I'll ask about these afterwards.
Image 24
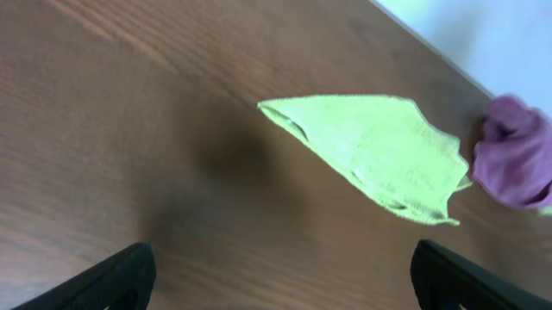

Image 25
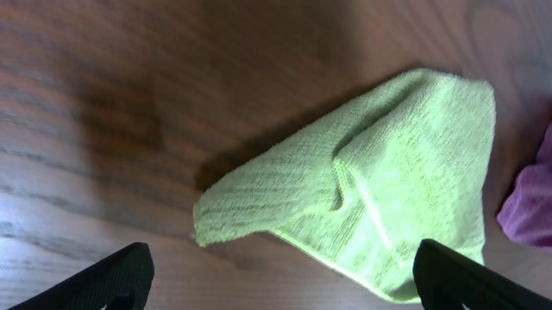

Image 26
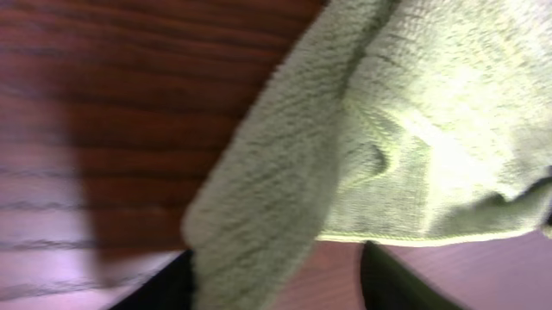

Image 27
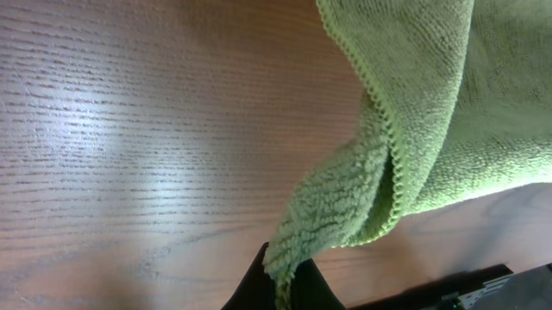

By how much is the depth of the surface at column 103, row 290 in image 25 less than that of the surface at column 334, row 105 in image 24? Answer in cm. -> 28.2
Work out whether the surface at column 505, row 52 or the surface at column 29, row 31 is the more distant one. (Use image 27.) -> surface at column 505, row 52
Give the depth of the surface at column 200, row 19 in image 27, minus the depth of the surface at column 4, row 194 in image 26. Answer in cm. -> 6.6
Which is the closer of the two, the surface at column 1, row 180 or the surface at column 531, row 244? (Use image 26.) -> surface at column 1, row 180
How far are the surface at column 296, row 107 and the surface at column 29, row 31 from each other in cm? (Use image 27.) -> 14.2
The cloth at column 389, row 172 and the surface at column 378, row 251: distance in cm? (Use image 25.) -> 8.3
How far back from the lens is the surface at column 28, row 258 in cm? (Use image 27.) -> 18.1
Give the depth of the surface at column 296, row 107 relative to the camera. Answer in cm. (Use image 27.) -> 19.2
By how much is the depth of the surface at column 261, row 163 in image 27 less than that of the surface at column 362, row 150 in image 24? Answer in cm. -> 15.5
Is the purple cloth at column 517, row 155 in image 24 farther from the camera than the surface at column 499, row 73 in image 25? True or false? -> True
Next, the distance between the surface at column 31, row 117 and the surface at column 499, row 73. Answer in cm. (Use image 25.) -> 37.6
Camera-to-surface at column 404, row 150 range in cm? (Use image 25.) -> 17.6
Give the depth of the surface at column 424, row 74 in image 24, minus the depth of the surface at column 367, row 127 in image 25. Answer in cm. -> 34.5
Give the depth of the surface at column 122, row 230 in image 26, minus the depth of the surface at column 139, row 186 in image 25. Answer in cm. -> -4.1
